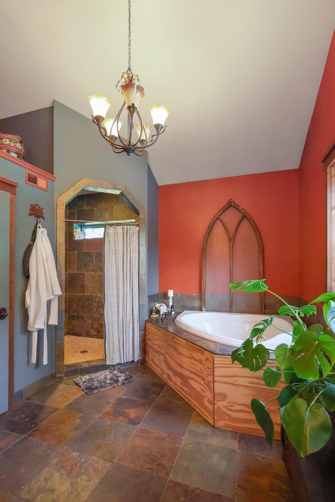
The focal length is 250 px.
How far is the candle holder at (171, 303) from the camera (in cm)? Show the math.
Edge pixels: (170, 292), (172, 315)
Physical size ≈ 31.7 cm
Size in the image = √((172 − 170)² + (315 − 292)²) = 23 px
Depth = focal length × physical size ÷ size in the image = 250 × 31.7 ÷ 23 = 344.6 cm
